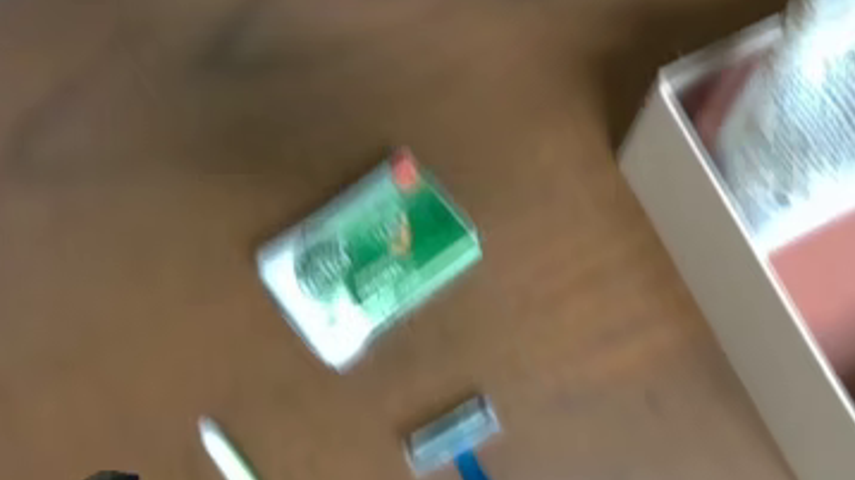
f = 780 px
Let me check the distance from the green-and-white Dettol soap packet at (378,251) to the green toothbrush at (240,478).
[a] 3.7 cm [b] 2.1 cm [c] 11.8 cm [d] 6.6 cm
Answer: [c]
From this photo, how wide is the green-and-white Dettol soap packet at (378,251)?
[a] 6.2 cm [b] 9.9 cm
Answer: [a]
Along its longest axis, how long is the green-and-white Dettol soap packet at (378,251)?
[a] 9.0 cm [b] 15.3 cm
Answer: [a]
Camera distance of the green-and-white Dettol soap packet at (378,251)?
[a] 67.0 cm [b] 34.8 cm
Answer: [b]
